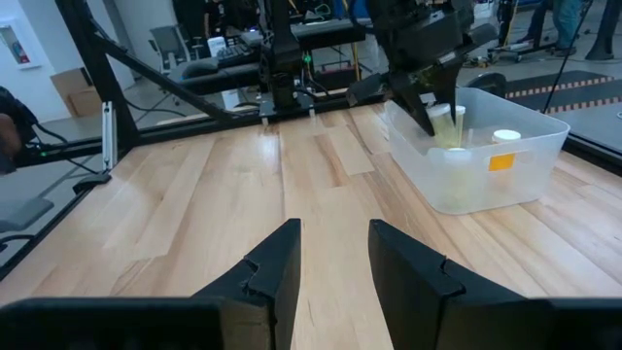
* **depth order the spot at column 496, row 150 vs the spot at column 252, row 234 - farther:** the spot at column 252, row 234
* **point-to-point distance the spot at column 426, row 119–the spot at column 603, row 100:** 3.44 m
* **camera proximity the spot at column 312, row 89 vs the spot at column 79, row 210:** the spot at column 79, row 210
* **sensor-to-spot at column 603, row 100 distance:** 2.73 m
